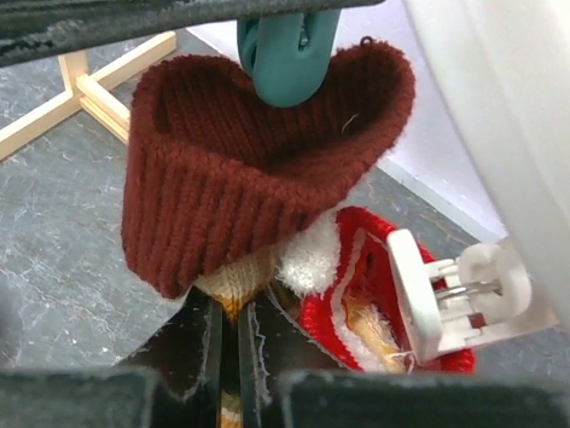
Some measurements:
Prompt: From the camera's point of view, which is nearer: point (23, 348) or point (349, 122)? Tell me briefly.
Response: Point (349, 122) is nearer.

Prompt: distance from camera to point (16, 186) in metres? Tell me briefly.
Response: Depth: 0.479 metres.

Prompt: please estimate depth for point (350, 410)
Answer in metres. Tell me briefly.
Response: The camera is 0.033 metres from point (350, 410).

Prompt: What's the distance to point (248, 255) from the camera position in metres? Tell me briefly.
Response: That's 0.102 metres.

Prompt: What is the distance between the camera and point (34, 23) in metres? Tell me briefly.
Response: That's 0.064 metres.

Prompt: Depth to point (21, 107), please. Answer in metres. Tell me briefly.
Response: Roughly 0.528 metres.

